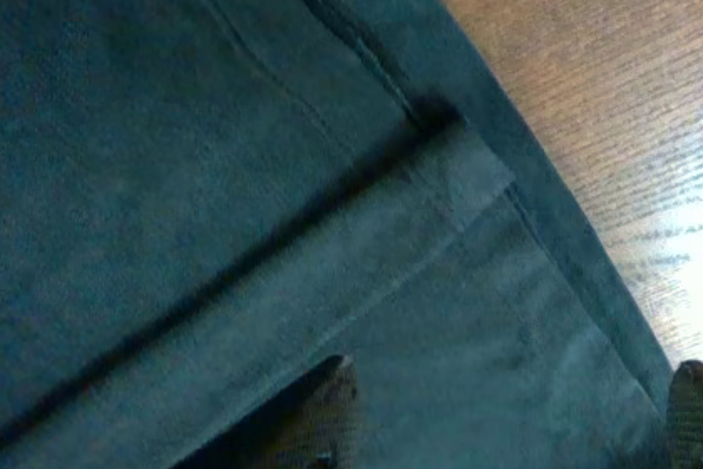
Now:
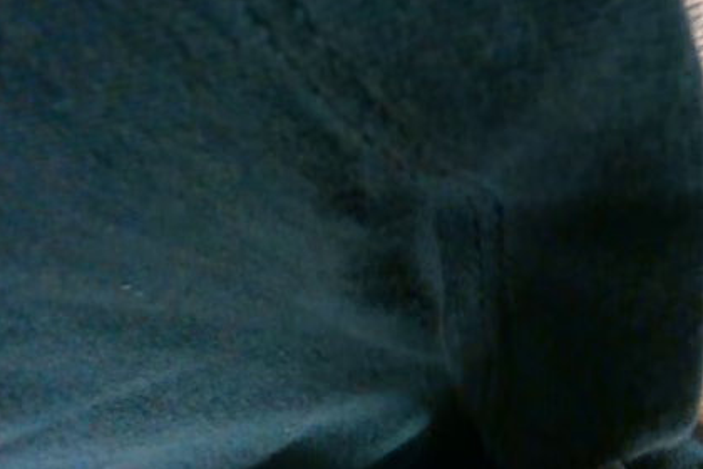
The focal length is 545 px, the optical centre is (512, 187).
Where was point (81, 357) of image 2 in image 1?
out of view
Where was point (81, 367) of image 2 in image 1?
out of view
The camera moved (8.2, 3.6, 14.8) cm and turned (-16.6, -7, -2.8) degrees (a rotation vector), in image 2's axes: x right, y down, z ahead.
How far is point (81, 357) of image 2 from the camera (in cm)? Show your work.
Same point in image 1: out of view, so can't triangulate
Depth ≈ 9.2 cm
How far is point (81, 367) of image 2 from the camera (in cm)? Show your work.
Same point in image 1: out of view, so can't triangulate
Depth ≈ 9.3 cm
